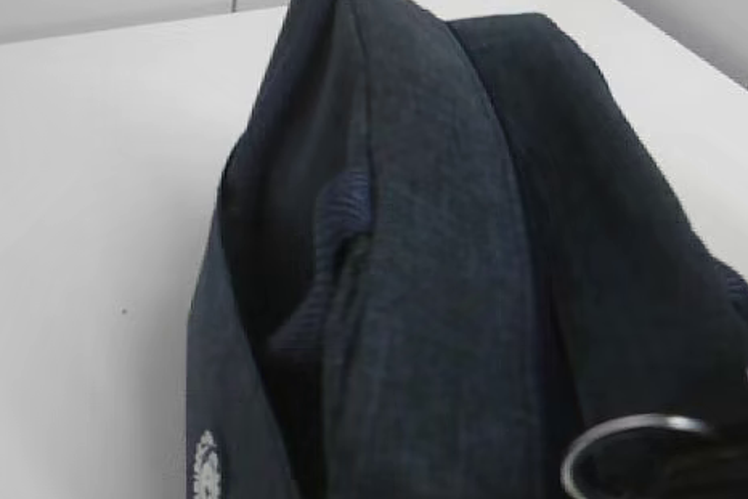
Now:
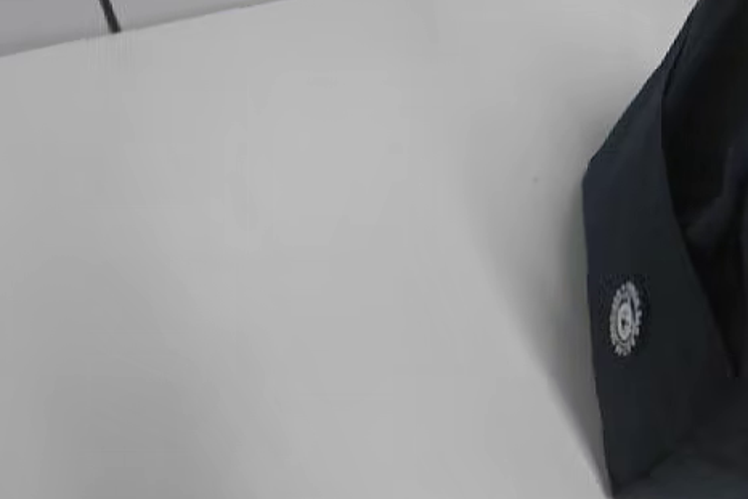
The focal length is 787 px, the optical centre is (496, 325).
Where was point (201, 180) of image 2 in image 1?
out of view
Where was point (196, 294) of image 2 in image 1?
out of view
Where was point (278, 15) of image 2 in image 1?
out of view
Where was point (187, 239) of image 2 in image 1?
out of view
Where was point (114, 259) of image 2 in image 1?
out of view
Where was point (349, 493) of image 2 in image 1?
out of view
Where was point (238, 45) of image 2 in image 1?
out of view
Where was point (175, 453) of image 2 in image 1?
out of view
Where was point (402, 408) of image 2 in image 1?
out of view
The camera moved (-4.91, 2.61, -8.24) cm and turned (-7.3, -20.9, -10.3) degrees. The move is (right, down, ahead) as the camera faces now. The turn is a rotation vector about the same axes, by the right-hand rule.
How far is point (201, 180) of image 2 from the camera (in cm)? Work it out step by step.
In image 1: out of view, so can't triangulate
Depth by eye ≈ 45.5 cm
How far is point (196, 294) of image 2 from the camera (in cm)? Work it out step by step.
In image 1: out of view, so can't triangulate
Depth by eye ≈ 41.7 cm
